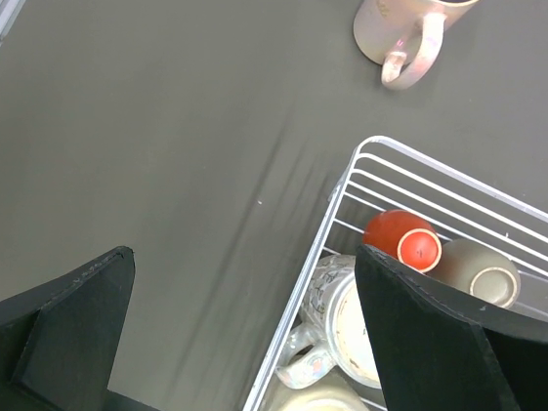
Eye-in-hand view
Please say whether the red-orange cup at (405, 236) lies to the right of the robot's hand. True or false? True.
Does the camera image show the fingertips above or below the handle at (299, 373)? Above.
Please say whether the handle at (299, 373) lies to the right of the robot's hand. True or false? True.
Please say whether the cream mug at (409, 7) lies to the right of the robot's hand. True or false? True.
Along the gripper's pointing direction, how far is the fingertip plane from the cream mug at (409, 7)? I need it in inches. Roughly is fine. About 11 inches.
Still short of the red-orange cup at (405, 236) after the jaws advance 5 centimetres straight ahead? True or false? True.
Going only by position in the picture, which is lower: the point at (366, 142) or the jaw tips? The jaw tips.
